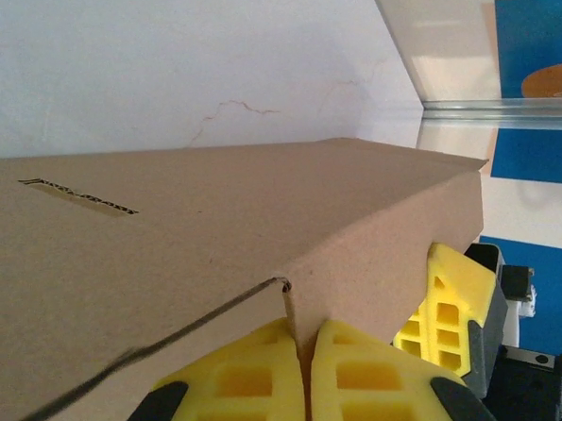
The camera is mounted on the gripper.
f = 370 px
Operator: What is the forward (approach-axis) distance from the jaw tips to the cardboard at pixel <127, 244>? Tell me briefly.
Robot: 0.9 centimetres along the approach axis.
Operator: How much do I need to move up or down, in my own frame, to center the gripper on the cardboard at pixel <127, 244>? Tell me briefly.
Robot: The cardboard at pixel <127, 244> is 2.2 centimetres up.
Operator: Checking alignment with the cardboard at pixel <127, 244>: does the arm go left or right? Tell me briefly.
Robot: Left.
